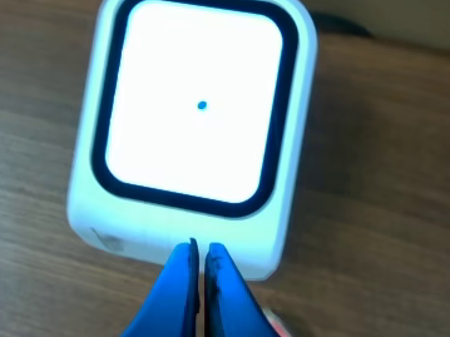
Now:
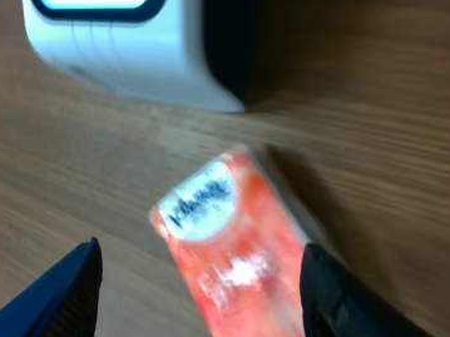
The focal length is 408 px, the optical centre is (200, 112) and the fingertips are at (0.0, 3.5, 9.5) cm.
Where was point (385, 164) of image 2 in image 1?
[363, 325]
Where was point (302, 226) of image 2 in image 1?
out of view
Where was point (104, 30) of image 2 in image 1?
[188, 216]
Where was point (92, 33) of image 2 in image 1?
[170, 216]
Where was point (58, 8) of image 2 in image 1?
[128, 183]
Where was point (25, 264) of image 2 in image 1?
out of view
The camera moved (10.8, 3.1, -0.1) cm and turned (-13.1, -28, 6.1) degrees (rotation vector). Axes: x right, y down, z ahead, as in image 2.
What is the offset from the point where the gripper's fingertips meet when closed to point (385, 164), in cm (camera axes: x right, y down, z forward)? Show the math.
In image 1: (363, 325)
Lens distortion: small
Without the rotation = (363, 325) rotated by (13.1, 28, -6.1) degrees = (670, 242)
Disparity in x = 670 - 385 = 285 px
Pixels from centre = 670 - 200 = 470 px
Depth = (focal length × move right - pixels from centre × move ahead) / disparity = (408 × 10.8 - 470 × (-0.1)) / 285 = (4406.4 - (-47)) / 285 = 4453.4 / 285 = 15.6 cm
Right of the camera = (x - centre x) × depth / focal length = (385 - 200) × 15.6 / 408 = 7.1 cm
Down from the camera = (y - centre y) × depth / focal length = (164 - 112) × 15.6 / 408 = 2.0 cm
From the fingertips = (right, down, depth) - fingertips = (7.1, 2.0, 15.6) - (0.0, 3.5, 9.5) = (7.1, -1.5, 6.1) cm
Between the fingers? no
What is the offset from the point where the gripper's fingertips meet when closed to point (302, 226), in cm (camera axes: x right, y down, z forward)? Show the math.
In image 1: out of view, so can't triangulate
Depth ≈ 14.9 cm
Right of the camera = (x - centre x) × depth / focal length = (302 - 200) × 14.9 / 408 = 3.7 cm
Down from the camera = (y - centre y) × depth / focal length = (226 - 112) × 14.9 / 408 = 4.2 cm
From the fingertips = (right, down, depth) - fingertips = (3.7, 4.2, 14.9) - (0.0, 3.5, 9.5) = (3.7, 0.7, 5.4) cm
Between the fingers? no
